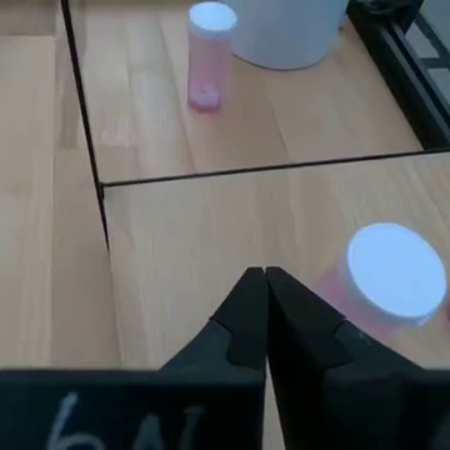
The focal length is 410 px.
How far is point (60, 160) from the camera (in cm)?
23.5
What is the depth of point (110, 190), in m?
0.176
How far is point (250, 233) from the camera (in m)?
0.173
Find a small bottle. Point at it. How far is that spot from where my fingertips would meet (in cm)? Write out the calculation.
Where the fingertips would meet: at (262, 291), depth ≈ 10.9 cm
Small bottle: at (204, 86), depth ≈ 26.5 cm
Forward = object depth - fingertip depth = 26.5 - 10.9 = 15.6 cm
Right of the fingertips ≈ -2.3 cm
Down from the fingertips ≈ -10.8 cm
Distance = sqrt(forward^2 + right^2 + down^2) = sqrt(15.6^2 + (-2.3)^2 + (-10.8)^2) = 19.1 cm
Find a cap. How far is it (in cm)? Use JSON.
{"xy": [209, 29], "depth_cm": 22.6}
